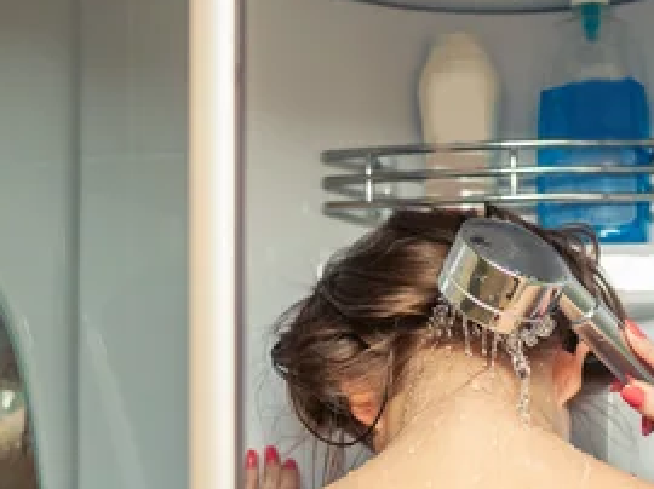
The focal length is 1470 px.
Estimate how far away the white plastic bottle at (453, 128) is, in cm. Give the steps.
Edge pixels: (458, 32), (458, 203)
Real size ≈ 15.0 cm
Apparent size = 203 − 32 = 171 px
Depth = focal length × real size ÷ apparent size = 1470 × 15.0 ÷ 171 = 128.9 cm
